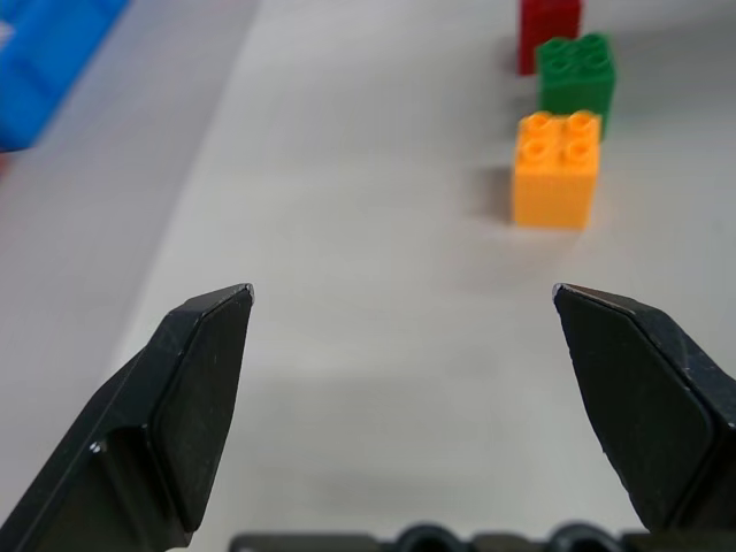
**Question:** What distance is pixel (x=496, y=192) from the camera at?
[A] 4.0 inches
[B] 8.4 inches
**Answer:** B

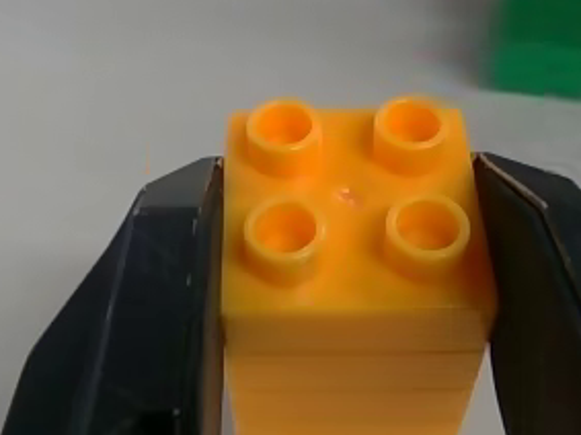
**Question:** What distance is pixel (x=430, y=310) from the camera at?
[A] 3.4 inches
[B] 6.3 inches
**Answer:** A

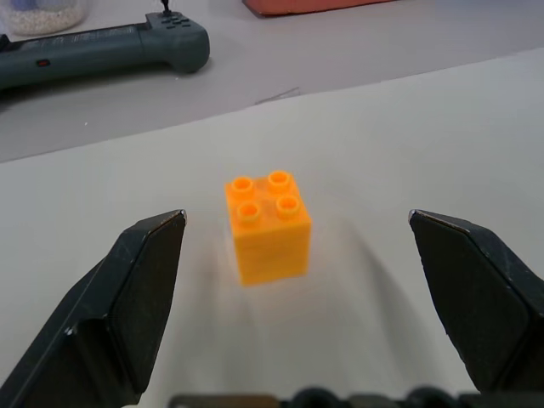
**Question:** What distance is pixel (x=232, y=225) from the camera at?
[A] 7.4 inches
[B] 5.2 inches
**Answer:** B

